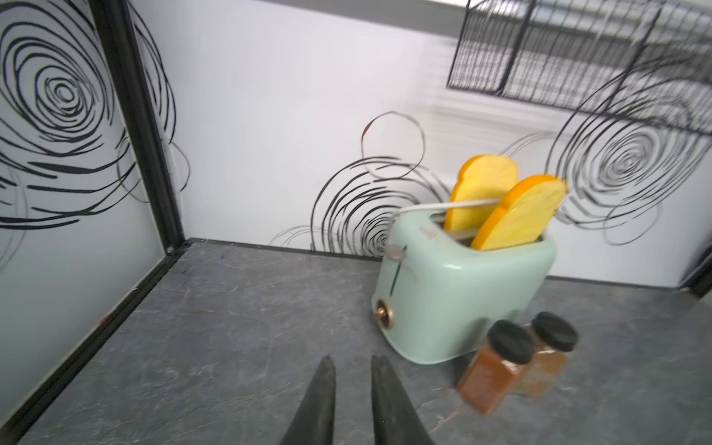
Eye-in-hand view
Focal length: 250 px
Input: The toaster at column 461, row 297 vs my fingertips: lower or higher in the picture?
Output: higher
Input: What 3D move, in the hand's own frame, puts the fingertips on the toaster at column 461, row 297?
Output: right by 0.117 m; down by 0.099 m; forward by 0.144 m
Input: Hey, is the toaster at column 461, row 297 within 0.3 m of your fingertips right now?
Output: yes
